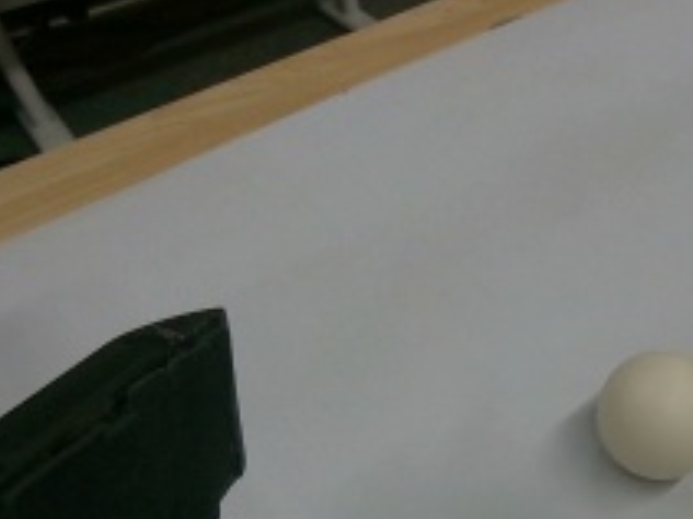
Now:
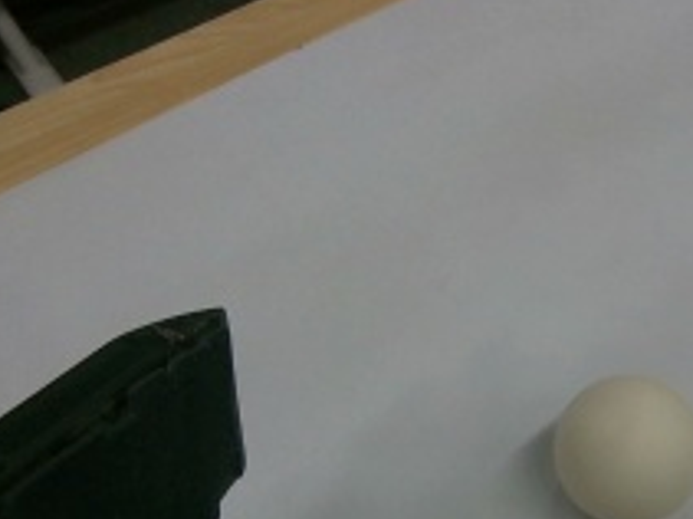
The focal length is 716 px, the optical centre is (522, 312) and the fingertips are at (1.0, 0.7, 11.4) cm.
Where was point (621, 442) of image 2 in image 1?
[656, 402]
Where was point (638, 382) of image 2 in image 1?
[668, 356]
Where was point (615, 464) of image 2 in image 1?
[652, 421]
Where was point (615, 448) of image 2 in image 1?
[652, 407]
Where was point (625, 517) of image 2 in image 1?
[661, 470]
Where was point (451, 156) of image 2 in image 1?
[480, 185]
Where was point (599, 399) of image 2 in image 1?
[635, 368]
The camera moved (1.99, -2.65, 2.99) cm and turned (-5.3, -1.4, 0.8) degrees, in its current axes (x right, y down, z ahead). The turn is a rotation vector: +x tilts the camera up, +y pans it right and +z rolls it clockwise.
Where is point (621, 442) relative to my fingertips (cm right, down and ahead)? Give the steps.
Match in image 1: (656, 402)
Lens distortion: small
Corrected for the turn = (656, 402) rotated by (5.3, 1.4, -0.8) degrees = (674, 334)
Disparity in y = 334 - 442 = -108 px
Pixels from centre = 334 - 312 = 22 px
Depth = (focal length * move down - pixels from centre * move ahead) / disparity = (716 * (-2.65) - 22 * 2.99) / (-108) = (-1897.4 - 65.78) / (-108) = -1963.18 / (-108) = 18.2 cm
Right of the camera = (x - centre x) * depth / focal length = (621 - 522) * 18.2 / 716 = 2.5 cm
Down from the camera = (y - centre y) * depth / focal length = (442 - 312) * 18.2 / 716 = 3.3 cm
Offset = (right, down, depth) - fingertips = (2.5, 3.3, 18.2) - (1.0, 0.7, 11.4) = (1.5, 2.6, 6.8) cm
Would the fingertips close on that exact spot? no
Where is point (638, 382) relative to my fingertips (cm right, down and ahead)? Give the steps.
Match in image 1: (668, 356)
Lens distortion: small
Corrected for the turn = (668, 356) rotated by (5.3, 1.4, -0.8) degrees = (686, 288)
Disparity in y = 288 - 382 = -94 px
Pixels from centre = 288 - 312 = -24 px
Depth = (focal length * move down - pixels from centre * move ahead) / disparity = (716 * (-2.65) - (-24) * 2.99) / (-94) = (-1897.4 - (-71.76)) / (-94) = -1825.64 / (-94) = 19.4 cm
Right of the camera = (x - centre x) * depth / focal length = (638 - 522) * 19.4 / 716 = 3.1 cm
Down from the camera = (y - centre y) * depth / focal length = (382 - 312) * 19.4 / 716 = 1.9 cm
Offset = (right, down, depth) - fingertips = (3.1, 1.9, 19.4) - (1.0, 0.7, 11.4) = (2.1, 1.2, 8.0) cm
Would the fingertips close on that exact spot? no
